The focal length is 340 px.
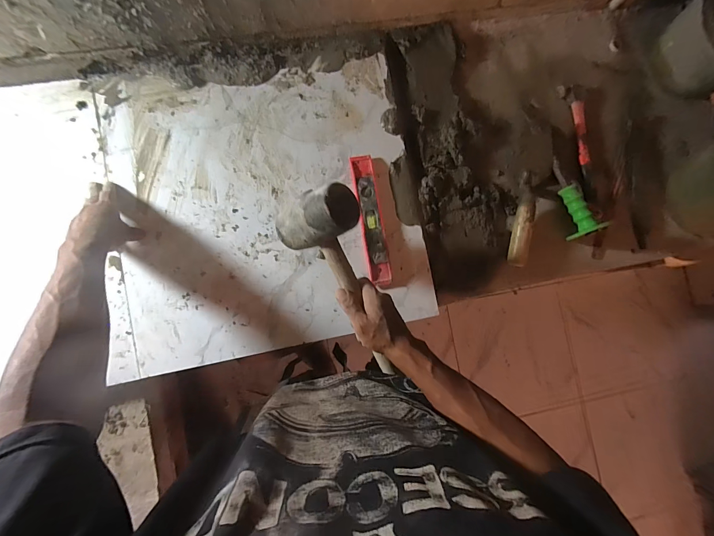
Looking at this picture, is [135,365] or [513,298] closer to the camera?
[135,365]

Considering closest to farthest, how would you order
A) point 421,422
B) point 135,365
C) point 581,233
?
1. point 421,422
2. point 135,365
3. point 581,233

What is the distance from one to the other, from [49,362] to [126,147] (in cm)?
39.7

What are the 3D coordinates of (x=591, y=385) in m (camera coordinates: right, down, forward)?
(0.930, 0.466, 1.328)

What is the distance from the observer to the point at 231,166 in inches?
22.22

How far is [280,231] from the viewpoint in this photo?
45.8 centimetres

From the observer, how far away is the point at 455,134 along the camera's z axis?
24.05 inches

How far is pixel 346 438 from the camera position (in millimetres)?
340

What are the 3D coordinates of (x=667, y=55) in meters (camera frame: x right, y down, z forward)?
(0.589, -0.403, 0.637)

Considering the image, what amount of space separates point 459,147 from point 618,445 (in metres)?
1.52

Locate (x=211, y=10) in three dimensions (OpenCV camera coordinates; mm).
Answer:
(-220, -390, 507)

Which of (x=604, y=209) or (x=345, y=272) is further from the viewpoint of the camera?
(x=604, y=209)

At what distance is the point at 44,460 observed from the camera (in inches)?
9.11

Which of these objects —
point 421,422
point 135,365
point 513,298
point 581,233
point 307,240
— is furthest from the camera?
point 513,298

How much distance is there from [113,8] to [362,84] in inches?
14.97

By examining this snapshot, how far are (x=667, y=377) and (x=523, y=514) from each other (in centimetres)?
156.0

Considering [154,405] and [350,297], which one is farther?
[154,405]

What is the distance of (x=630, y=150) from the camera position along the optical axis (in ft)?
2.14

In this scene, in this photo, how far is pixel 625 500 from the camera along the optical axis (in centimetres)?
134.8

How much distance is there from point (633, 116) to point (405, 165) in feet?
1.59

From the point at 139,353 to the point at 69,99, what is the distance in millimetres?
425

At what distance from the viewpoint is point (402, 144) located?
599 millimetres

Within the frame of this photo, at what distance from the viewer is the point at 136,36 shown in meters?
0.53
